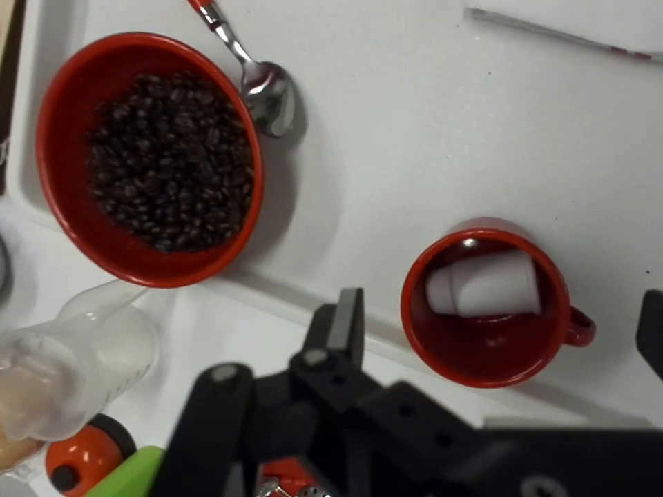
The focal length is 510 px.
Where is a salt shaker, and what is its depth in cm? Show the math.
Pixel: (492, 284)
Endpoints: (426, 287), (537, 281)
Size in pixels = sqrt((537 - 426)**2 + (287 - 281)**2) = 111 px
True size ~ 7.1 cm
Depth = focal length * true size / size in pixels = 510 * 7.1 / 111 = 32.6 cm
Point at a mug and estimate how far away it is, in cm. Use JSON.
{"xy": [494, 353], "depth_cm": 33.2}
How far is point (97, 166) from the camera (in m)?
0.36
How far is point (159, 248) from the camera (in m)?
0.37
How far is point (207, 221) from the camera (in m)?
0.37
